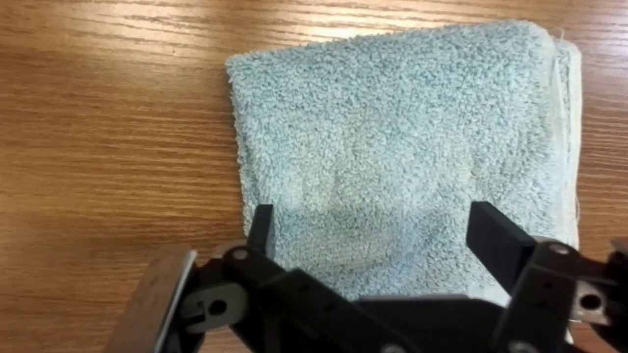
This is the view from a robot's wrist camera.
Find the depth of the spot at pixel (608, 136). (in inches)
About 7.9 inches.
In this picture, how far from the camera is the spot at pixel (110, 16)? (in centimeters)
I'd estimate 16.2 centimeters.
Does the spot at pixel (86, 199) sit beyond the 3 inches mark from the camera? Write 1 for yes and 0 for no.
1
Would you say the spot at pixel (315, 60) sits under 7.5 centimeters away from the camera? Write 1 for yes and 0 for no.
0
